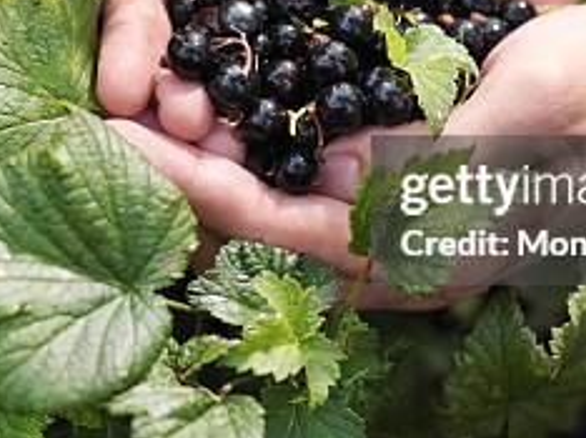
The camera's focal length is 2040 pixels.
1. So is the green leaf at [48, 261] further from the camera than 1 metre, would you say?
no
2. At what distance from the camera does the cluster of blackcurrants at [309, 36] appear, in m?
0.655
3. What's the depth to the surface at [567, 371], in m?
0.662
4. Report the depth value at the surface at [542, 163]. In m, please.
0.654
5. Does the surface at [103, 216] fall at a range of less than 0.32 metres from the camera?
no
